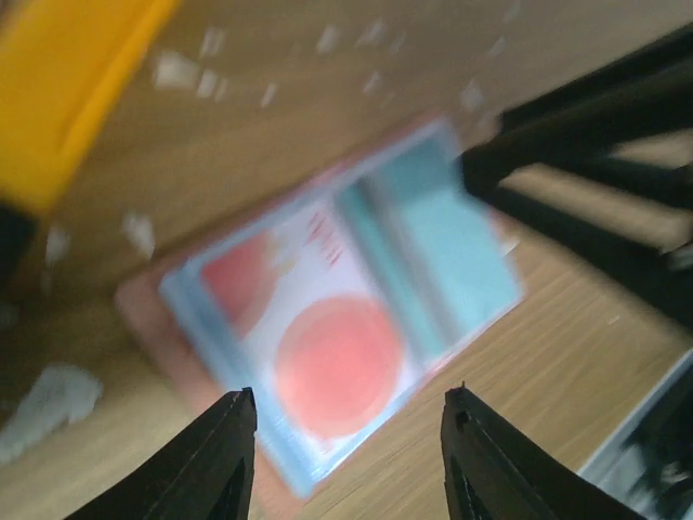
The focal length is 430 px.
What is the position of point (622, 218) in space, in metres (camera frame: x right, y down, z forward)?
(0.182, -0.030, 0.277)

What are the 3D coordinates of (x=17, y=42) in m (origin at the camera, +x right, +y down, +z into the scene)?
(-0.072, -0.049, 0.093)

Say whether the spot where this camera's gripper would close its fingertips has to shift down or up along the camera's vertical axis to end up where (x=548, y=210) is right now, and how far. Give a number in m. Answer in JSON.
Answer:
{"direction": "up", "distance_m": 0.050}

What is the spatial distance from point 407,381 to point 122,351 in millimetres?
109

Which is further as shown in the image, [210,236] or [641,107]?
[210,236]

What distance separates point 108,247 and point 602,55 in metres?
0.31

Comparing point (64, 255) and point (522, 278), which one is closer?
point (64, 255)

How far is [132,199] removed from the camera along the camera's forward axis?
143 millimetres

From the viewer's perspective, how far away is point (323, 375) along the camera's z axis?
160 mm

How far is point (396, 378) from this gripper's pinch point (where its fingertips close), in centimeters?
8.4

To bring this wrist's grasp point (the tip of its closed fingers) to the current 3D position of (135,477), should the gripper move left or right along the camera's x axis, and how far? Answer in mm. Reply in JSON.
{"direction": "left", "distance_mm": 29}

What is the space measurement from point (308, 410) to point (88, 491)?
0.244ft

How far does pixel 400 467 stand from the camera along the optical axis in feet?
0.62

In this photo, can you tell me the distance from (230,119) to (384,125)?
7.0cm

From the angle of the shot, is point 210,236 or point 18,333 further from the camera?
point 210,236

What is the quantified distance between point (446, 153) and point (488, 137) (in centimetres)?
4.7

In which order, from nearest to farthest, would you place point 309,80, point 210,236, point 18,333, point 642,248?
point 642,248, point 18,333, point 210,236, point 309,80

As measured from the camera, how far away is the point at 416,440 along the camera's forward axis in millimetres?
194

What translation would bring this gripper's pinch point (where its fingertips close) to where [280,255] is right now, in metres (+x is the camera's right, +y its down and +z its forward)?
(-0.024, -0.038, 0.058)

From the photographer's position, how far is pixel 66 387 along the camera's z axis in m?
0.13

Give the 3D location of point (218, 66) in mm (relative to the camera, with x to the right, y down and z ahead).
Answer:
(-48, -74, 159)

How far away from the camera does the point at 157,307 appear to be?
0.476ft

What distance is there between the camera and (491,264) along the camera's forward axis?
0.655 feet

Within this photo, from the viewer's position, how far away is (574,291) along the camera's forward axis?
0.25m

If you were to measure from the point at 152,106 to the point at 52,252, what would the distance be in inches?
2.33

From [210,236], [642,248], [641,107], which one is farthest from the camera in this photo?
[210,236]

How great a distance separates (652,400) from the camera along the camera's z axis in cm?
28.4
